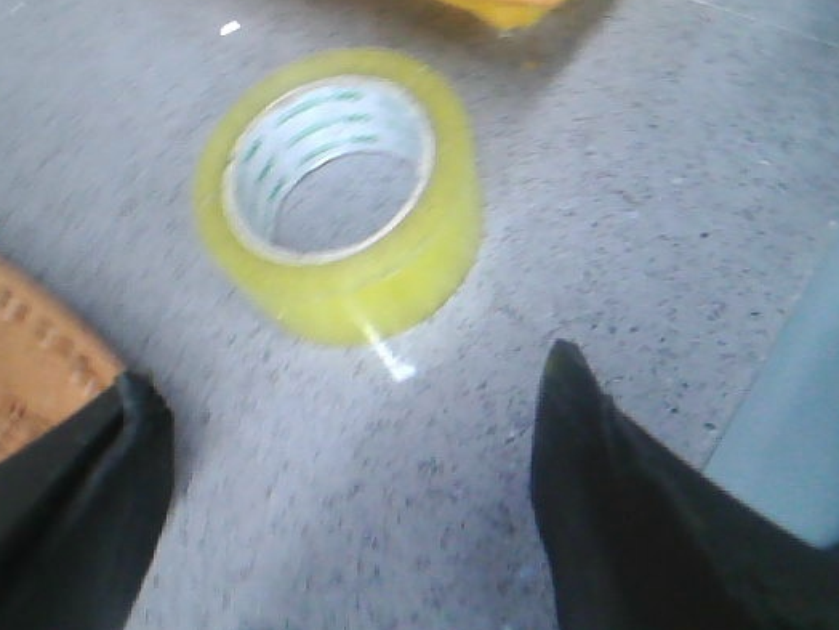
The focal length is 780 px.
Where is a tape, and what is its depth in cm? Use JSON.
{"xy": [337, 105], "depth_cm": 33.0}
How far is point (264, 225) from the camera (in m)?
0.340
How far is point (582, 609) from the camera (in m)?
0.100
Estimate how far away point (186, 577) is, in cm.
29.0
